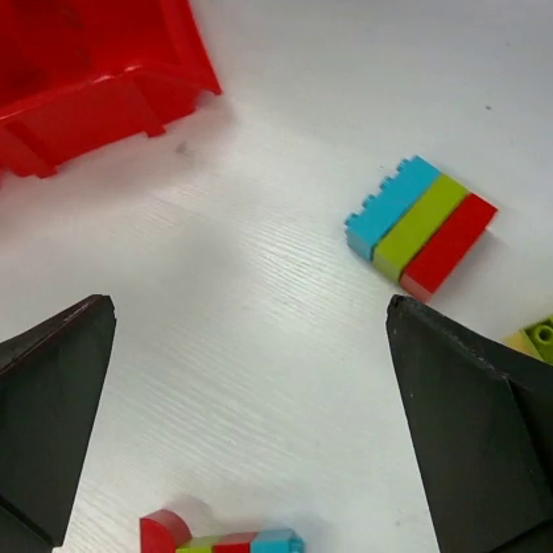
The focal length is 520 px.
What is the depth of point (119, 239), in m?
0.365
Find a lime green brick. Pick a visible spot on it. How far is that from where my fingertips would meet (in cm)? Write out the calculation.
Where the fingertips would meet: at (247, 307), depth ≈ 14.9 cm
Lime green brick: at (426, 215), depth ≈ 29.8 cm
Forward = object depth − fingertip depth = 29.8 − 14.9 = 14.9 cm
Right of the fingertips ≈ 10.3 cm
Down from the fingertips ≈ -3.1 cm
Total distance = √(forward² + right² + down²) = √(14.9² + 10.3² + (-3.1)²) = 18.4 cm
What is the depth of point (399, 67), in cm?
37.1
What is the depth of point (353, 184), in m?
0.347
